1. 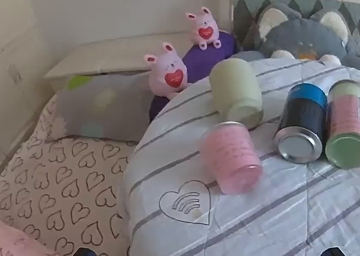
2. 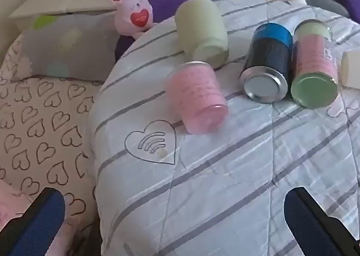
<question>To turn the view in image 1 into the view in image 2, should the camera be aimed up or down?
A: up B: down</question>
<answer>B</answer>
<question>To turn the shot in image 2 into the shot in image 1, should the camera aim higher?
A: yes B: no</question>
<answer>A</answer>
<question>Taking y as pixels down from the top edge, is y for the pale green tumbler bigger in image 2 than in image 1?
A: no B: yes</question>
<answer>A</answer>
